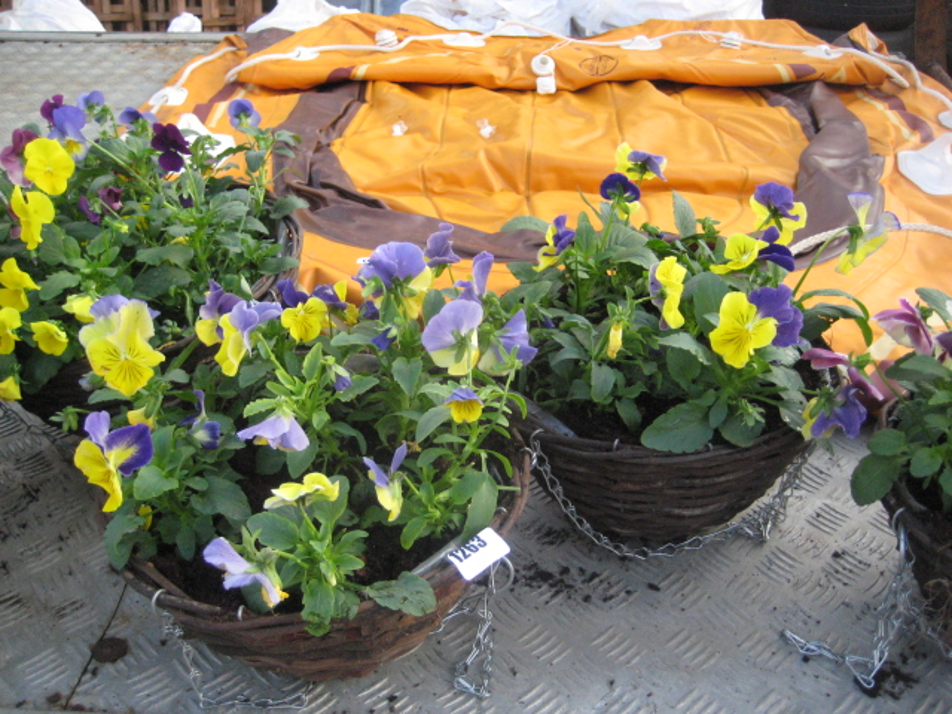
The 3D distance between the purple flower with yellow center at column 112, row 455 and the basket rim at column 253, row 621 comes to 172 mm.
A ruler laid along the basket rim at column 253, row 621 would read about 315 mm.
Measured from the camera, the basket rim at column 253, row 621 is 1001 mm away.
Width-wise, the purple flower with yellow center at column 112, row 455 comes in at 60 mm.
